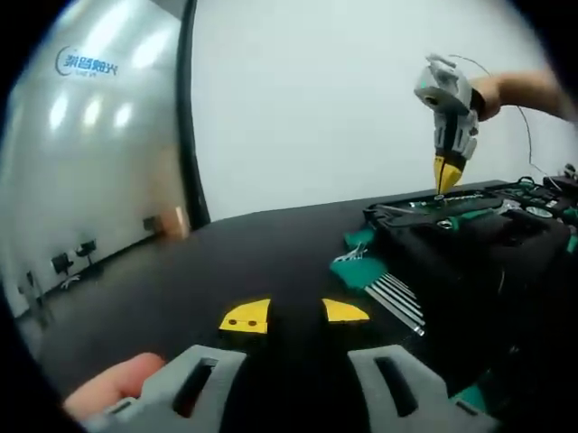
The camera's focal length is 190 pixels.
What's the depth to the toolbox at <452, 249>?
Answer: 11.4 centimeters
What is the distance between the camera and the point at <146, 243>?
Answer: 42.7 centimeters
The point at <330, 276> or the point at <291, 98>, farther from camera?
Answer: the point at <291, 98>
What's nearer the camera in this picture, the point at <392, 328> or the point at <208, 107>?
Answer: the point at <392, 328>
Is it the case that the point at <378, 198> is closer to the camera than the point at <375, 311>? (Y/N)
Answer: N
